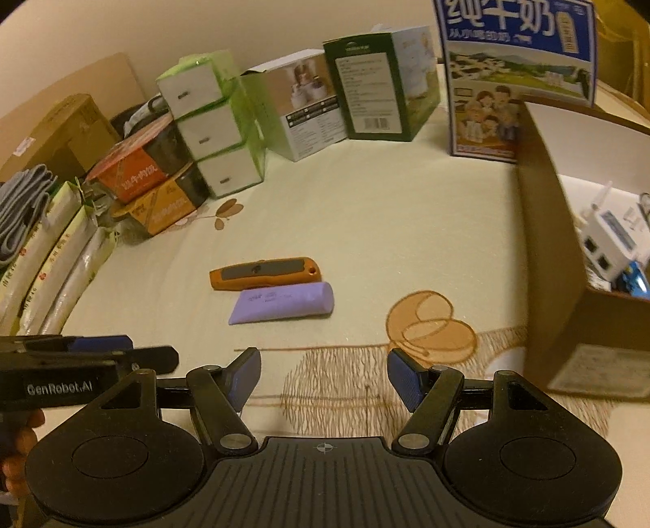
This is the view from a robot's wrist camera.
Of the purple tube and the brown cardboard box located at (84, 143), the one sitting further away is the brown cardboard box.
The real width of the purple tube is roughly 3.1 cm.
